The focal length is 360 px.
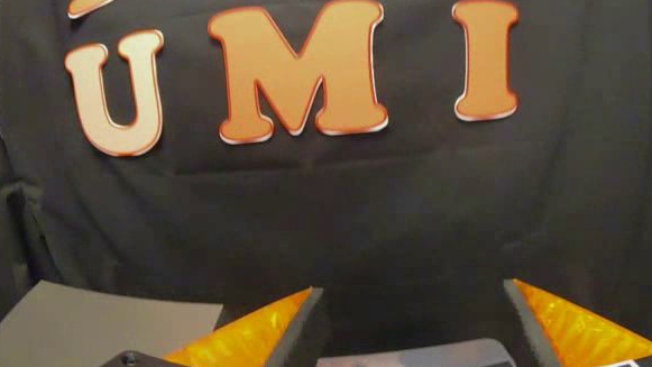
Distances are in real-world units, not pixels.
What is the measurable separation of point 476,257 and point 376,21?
72.8 cm

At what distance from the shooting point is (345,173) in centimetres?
81.1

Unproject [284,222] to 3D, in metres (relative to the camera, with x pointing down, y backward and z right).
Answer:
(0.107, -0.852, -0.101)

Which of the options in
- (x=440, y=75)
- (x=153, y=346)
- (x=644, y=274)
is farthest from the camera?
(x=644, y=274)

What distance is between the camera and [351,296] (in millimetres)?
926

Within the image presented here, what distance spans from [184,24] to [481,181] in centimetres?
81.9

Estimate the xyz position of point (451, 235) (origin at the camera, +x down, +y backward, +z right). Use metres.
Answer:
(0.156, -0.871, 0.310)

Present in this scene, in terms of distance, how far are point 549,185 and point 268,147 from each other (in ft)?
2.376

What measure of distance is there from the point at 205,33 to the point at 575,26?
0.927m

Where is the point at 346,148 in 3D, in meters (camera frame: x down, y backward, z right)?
(-0.087, -0.791, 0.044)

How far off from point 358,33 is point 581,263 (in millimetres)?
1031

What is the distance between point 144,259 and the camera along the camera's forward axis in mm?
907

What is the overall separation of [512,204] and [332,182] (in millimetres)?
468

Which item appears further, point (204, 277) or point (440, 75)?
point (204, 277)

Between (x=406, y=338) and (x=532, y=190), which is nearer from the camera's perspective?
(x=532, y=190)

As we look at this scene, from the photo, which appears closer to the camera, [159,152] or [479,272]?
[159,152]

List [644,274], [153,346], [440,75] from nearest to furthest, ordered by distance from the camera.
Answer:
[153,346], [440,75], [644,274]

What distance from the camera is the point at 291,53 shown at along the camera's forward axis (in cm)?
71.1

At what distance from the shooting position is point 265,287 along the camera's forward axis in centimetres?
92.0

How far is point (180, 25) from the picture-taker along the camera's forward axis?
2.239 ft

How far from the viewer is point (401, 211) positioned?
845 millimetres

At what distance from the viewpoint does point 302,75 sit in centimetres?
72.8

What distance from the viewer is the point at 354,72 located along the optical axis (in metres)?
0.730
